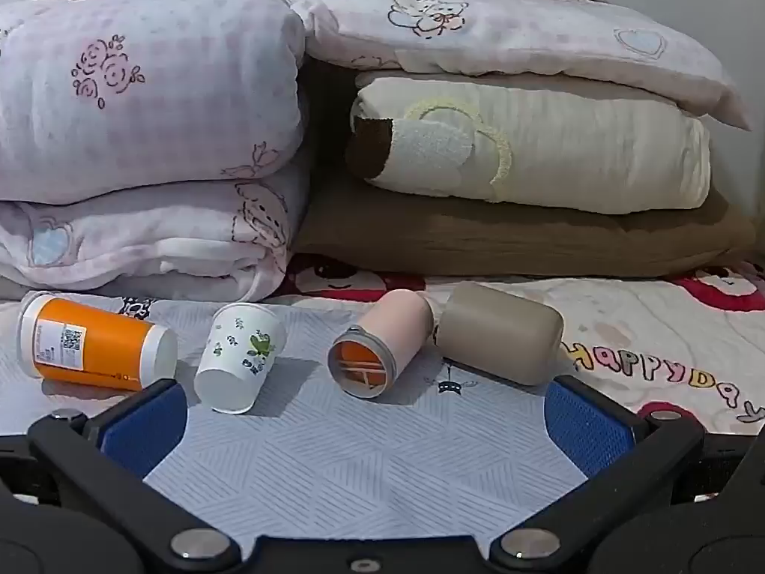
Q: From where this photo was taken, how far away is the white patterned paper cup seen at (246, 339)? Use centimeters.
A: 45.4
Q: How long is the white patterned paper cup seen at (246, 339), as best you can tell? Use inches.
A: 3.9
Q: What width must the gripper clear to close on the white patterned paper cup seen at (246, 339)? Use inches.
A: 2.2
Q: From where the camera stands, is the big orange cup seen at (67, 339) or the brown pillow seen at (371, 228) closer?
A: big orange cup
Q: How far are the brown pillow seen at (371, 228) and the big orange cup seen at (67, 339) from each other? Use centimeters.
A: 38.0
